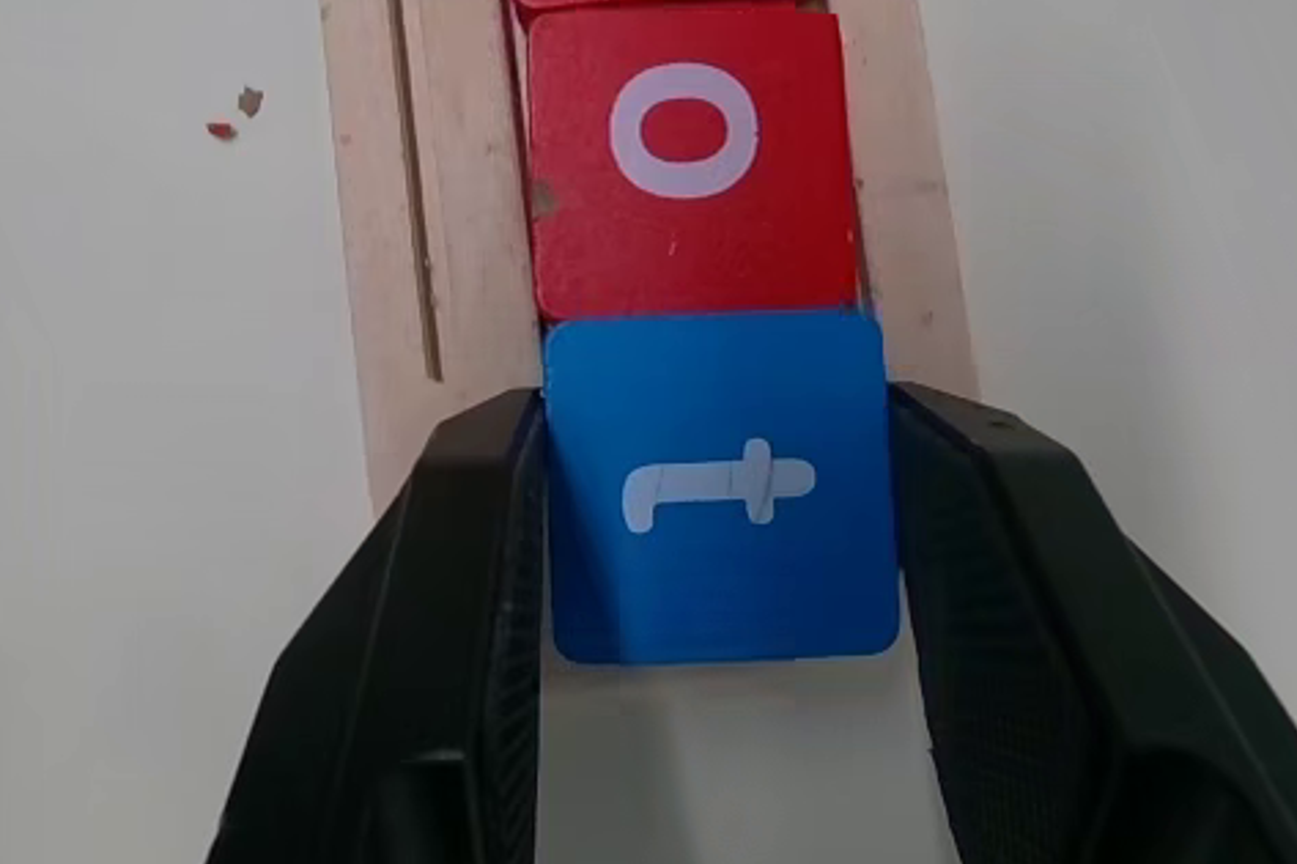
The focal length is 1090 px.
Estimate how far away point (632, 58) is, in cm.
10.9
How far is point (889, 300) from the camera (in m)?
0.115
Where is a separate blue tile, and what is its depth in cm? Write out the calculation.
Location: (719, 442)
Endpoints: (715, 317), (727, 660)
Apparent size = √((727 - 715)² + (660 - 317)²) = 343 px
True size ≈ 3.0 cm
Distance from the camera = focal length × true size / apparent size = 1090 × 3.0 / 343 = 9.5 cm
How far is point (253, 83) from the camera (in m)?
0.122
